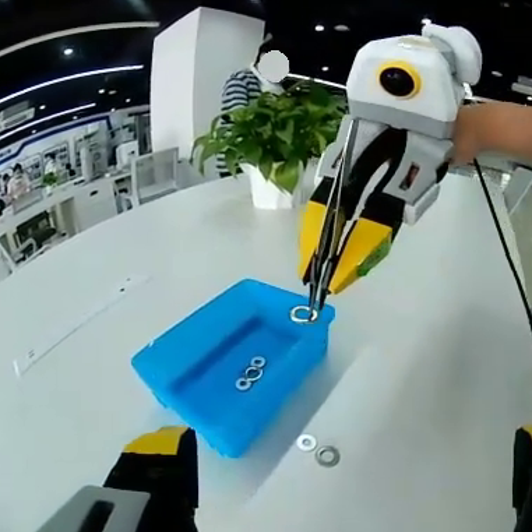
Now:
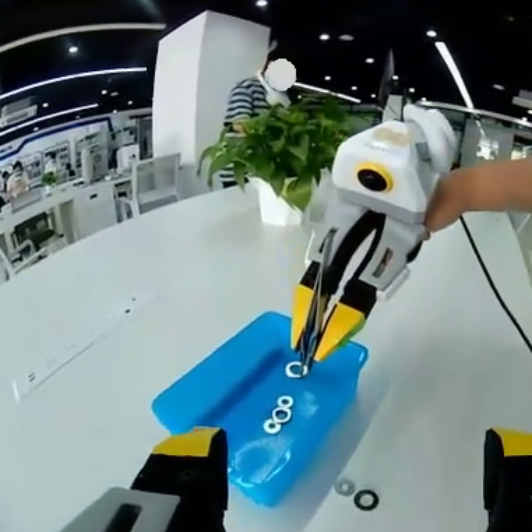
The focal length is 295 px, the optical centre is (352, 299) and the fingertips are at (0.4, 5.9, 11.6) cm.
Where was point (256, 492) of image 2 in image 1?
[221, 444]
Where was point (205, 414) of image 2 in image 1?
[184, 373]
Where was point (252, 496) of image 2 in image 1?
[217, 447]
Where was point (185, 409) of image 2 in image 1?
[164, 367]
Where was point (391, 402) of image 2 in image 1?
[362, 365]
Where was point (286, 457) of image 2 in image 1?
[253, 411]
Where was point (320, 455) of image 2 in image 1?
[284, 410]
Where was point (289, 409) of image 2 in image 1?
[261, 369]
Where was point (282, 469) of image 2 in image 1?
[248, 423]
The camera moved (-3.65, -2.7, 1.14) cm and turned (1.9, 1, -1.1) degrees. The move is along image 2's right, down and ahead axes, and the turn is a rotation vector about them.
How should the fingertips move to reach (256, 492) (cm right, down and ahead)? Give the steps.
Same point in image 1: (221, 444)
Lens distortion: too large to triangulate
Estimated depth: about 15.0 cm
Right of the camera: about -6.1 cm
Down from the camera: about 12.2 cm
From the fingertips = (right, down, depth) - fingertips = (-6.1, 12.2, 15.0) - (0.4, 5.9, 11.6) = (-6.5, 6.3, 3.4) cm
Between the fingers? no
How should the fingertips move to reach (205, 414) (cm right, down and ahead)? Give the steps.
Same point in image 1: (184, 373)
Lens distortion: too large to triangulate
Estimated depth: about 23.6 cm
Right of the camera: about -13.7 cm
Down from the camera: about 10.7 cm
From the fingertips = (right, down, depth) - fingertips = (-13.7, 10.7, 23.6) - (0.4, 5.9, 11.6) = (-14.1, 4.8, 12.0) cm
Between the fingers? no
